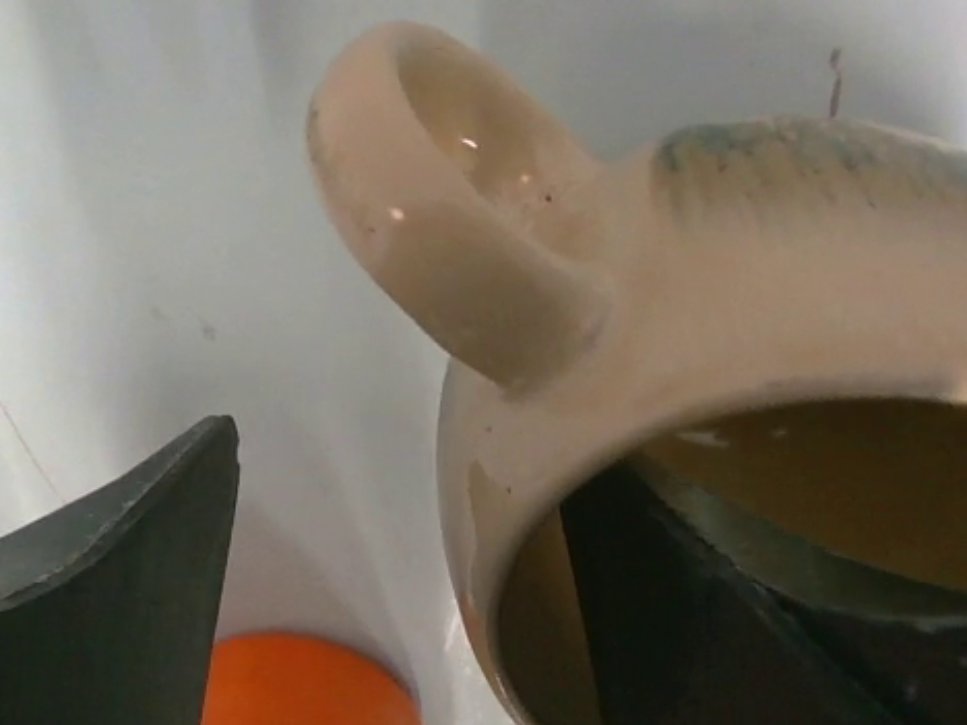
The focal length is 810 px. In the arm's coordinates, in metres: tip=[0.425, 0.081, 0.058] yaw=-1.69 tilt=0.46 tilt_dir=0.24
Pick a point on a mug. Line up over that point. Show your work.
Mug: pixel (786, 319)
Going straight down, the gripper lands at: (428, 335)
Error right in the image ~ 0.050 m
Error up in the image ~ 0.044 m
Image right, in the arm's axes = (cos(yaw), sin(yaw)) = (cos(-1.69), sin(-1.69)) = (-0.119, -0.993)
Image up, in the arm's axes = (-sin(yaw), cos(yaw)) = (0.993, -0.119)
Move = error right * image right + error up * image up = 0.050 * (-0.119, -0.993) + 0.044 * (0.993, -0.119) = (0.038, -0.055) m
Goal = tip + move = (0.425, 0.081) + (0.038, -0.055) = (0.463, 0.026) m
Length of the move = sqrt(0.038**2 + (-0.055)**2) = 0.067 m
Lined up to begin with (within 0.02 m)? 0.067 >= 0.02, so no
